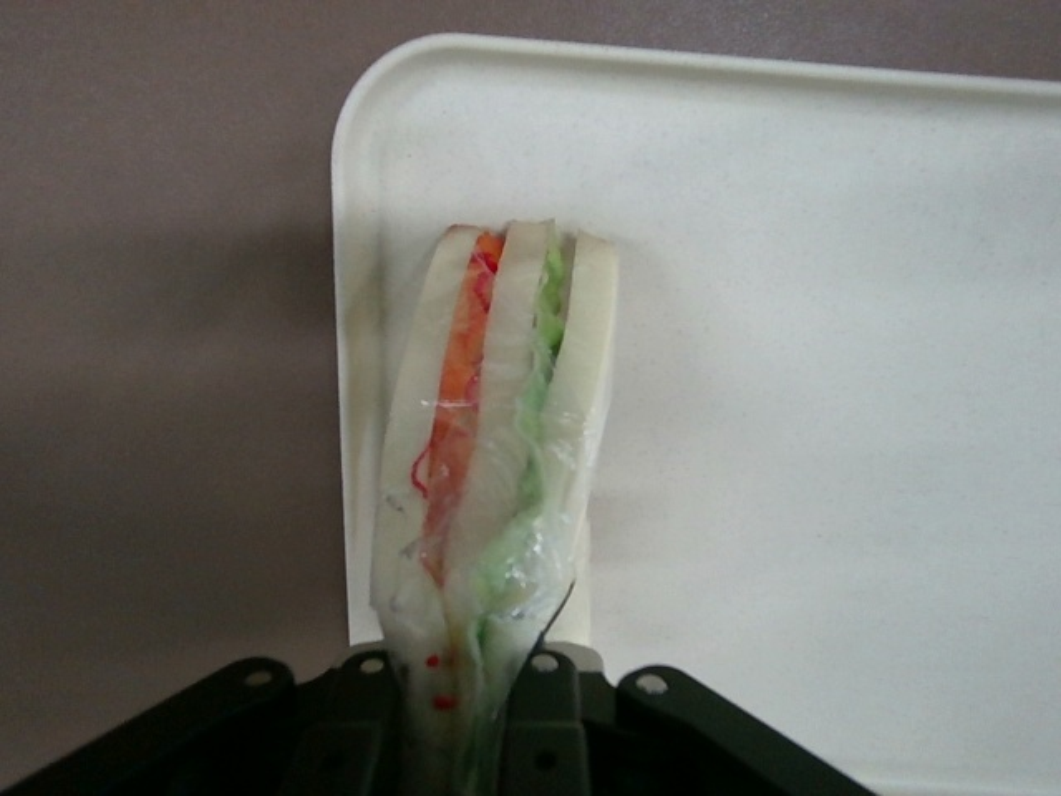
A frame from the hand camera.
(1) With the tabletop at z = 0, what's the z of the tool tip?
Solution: 60 millimetres
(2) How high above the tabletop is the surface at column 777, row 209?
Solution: 0 millimetres
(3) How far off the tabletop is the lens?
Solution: 195 millimetres
